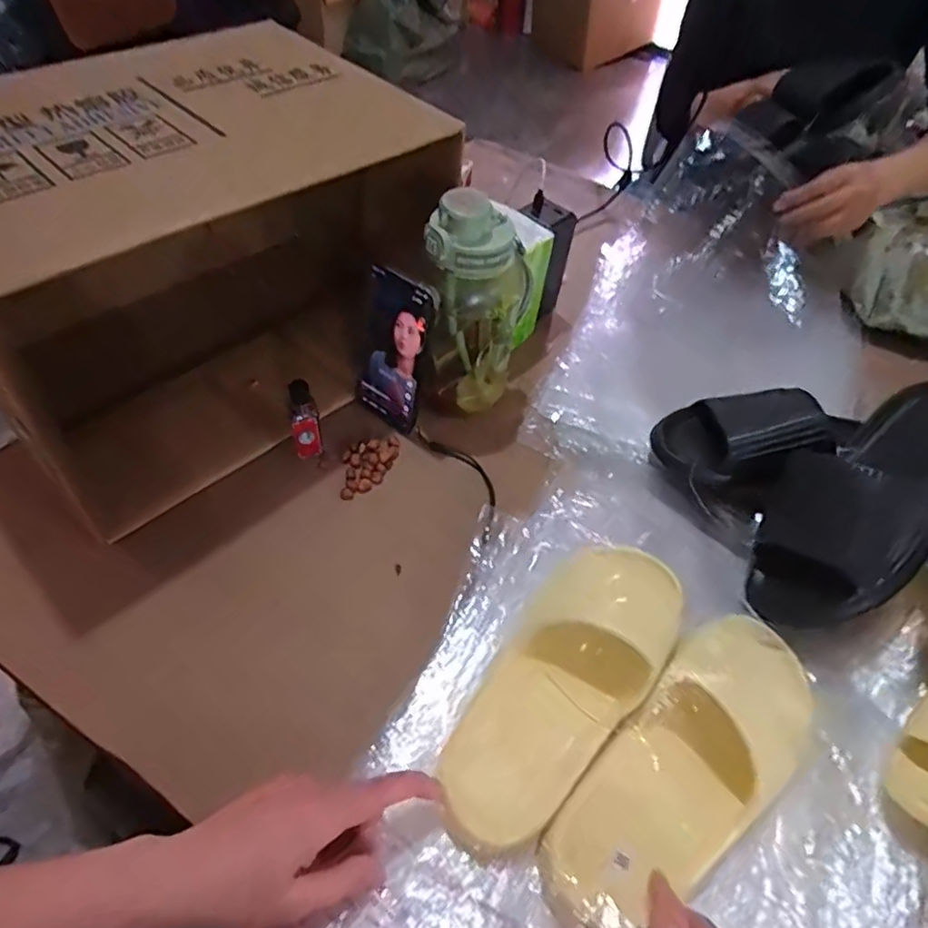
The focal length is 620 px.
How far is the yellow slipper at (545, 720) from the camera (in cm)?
44.0
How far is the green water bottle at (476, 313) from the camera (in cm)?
57.6
